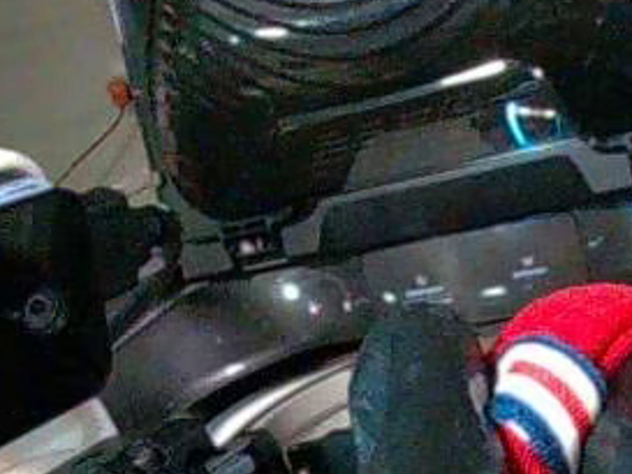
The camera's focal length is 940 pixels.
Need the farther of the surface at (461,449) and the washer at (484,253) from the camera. The washer at (484,253).
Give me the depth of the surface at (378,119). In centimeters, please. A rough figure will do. 66 cm.
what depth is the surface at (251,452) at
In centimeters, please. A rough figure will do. 18 cm.
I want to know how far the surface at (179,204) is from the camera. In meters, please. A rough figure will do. 0.73 m.
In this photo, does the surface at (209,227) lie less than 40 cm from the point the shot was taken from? Nope.
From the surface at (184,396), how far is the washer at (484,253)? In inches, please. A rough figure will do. 9 in.
